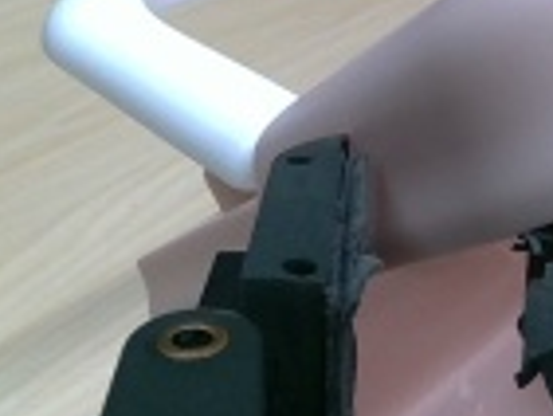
What is the distance between the camera and the surface at <464, 280>?
Answer:
13.0 inches.
Guess how far the surface at <543, 198> is from the lens.
Answer:
3.4 inches.
So how far away from us is the surface at <382, 351> in this picture?
Answer:
12.3 inches.
The surface at <111, 174>: less than 9 inches from camera? Yes or no?
Answer:
No.
What is the range offset of the surface at <335, 52> behind the surface at <154, 292>?
Answer:
10.8 inches.
What is the true 3D distance from the surface at <111, 174> to the surface at <543, 198>?
Answer:
14.5 inches.
